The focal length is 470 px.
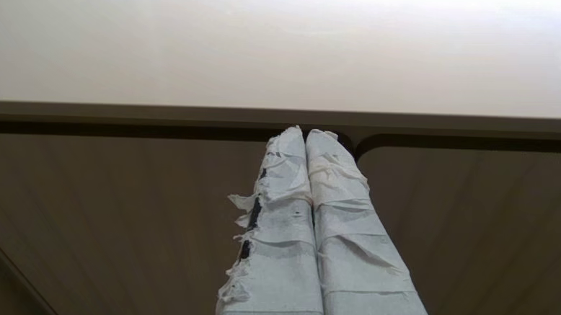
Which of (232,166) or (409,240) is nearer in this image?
(232,166)

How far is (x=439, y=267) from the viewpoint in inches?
22.08

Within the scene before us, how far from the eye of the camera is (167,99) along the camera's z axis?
1.293ft

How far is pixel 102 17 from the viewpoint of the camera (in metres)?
0.480

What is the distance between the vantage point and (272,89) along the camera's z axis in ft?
1.331

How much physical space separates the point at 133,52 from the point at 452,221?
0.359 metres

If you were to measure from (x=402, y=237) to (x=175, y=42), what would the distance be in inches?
12.28

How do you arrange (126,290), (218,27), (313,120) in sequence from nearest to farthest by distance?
(313,120)
(218,27)
(126,290)

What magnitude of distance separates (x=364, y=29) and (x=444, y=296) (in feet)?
1.211

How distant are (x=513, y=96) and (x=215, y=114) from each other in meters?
0.252

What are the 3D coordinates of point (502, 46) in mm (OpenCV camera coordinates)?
(209, -105, 451)

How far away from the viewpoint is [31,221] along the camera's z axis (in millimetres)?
524

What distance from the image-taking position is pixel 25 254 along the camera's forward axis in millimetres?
597

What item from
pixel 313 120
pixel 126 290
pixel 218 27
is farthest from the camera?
pixel 126 290

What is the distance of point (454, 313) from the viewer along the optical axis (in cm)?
66.0

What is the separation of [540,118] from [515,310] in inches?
14.45

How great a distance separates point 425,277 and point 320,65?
30.9 centimetres

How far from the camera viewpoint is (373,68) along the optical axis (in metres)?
0.428

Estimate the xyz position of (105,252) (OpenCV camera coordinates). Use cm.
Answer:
(-21.4, 11.6, 56.2)

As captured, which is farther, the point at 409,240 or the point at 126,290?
the point at 126,290

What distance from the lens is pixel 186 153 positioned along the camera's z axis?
0.419m

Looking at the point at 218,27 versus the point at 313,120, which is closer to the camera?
the point at 313,120

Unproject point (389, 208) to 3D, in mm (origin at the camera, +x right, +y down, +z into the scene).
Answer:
(109, 51, 473)
